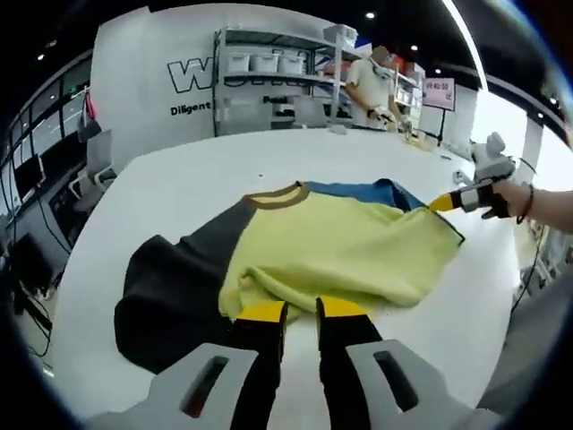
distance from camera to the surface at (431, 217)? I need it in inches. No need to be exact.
11 inches.
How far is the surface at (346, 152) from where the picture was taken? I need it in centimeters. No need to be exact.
67 centimeters.
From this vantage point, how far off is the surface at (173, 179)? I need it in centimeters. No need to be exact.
44 centimeters.
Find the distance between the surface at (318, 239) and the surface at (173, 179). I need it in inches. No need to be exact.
16 inches.
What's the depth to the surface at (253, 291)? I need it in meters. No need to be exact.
0.17 meters.
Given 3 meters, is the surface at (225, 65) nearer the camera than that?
Yep.
